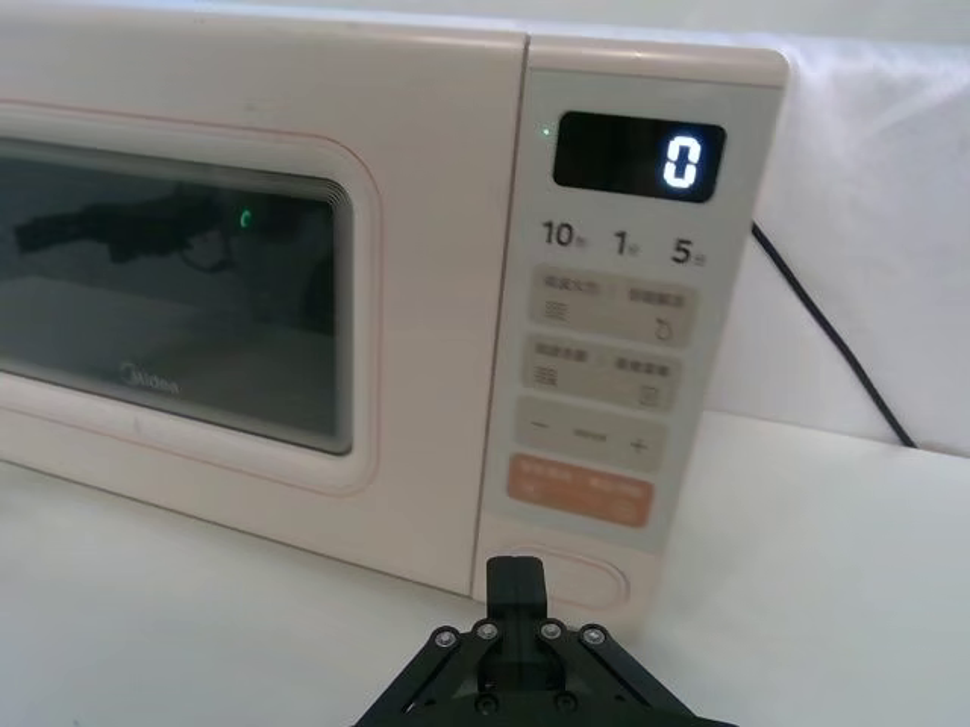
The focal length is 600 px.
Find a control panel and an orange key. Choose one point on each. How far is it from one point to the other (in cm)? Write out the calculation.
Control panel: pixel (600, 579), depth ≈ 27.8 cm
Orange key: pixel (585, 491), depth ≈ 26.1 cm
Gap in the image plane ≈ 4.6 cm
Depth gap = 27.8 − 26.1 = 1.7 cm
Total distance = √(gap in the image plane² + depth gap²) = √(4.6² + 1.7²) = 4.9 cm
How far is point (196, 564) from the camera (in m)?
0.313
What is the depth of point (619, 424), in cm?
24.4
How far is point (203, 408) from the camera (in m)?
0.305
